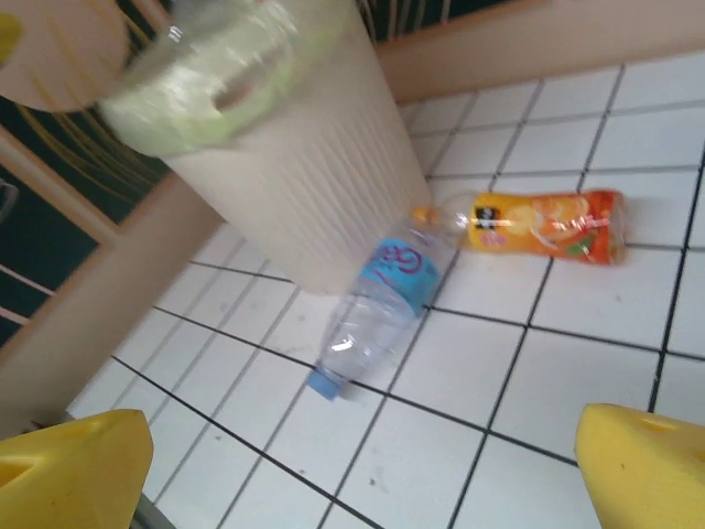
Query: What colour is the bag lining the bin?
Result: The bag is a pale, see-through green.
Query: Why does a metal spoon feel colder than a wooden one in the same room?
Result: Metal conducts heat away from your hand faster than wood does.
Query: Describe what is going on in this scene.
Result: Two plastic bottles are lying on a white tiled floor next to a pale bin with a bag in it. The view is tilted, and yellow gripper fingers show at the lower left and lower right edges.
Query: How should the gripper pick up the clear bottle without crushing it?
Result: Grip gently around its middle.
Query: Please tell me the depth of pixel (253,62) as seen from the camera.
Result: about 12.6 in
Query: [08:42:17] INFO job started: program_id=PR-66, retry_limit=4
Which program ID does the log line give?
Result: PR-66
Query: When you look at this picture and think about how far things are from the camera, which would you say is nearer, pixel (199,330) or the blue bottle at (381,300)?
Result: the blue bottle at (381,300)
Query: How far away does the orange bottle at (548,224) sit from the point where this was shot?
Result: about 14.7 in
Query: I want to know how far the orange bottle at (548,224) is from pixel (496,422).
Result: about 6.7 in
